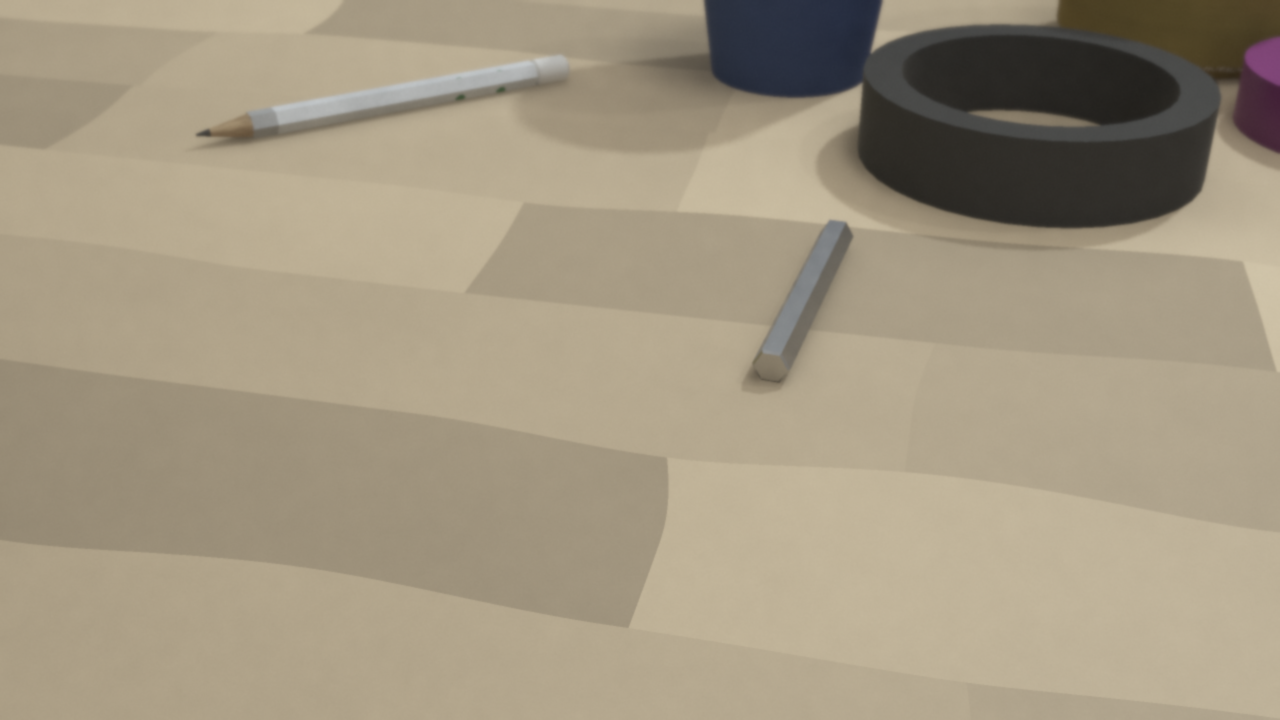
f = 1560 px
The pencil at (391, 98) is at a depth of 47 cm.
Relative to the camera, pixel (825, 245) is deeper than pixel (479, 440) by 6 cm.
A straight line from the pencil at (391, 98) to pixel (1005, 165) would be 18 cm long.
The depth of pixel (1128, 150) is 40 cm.
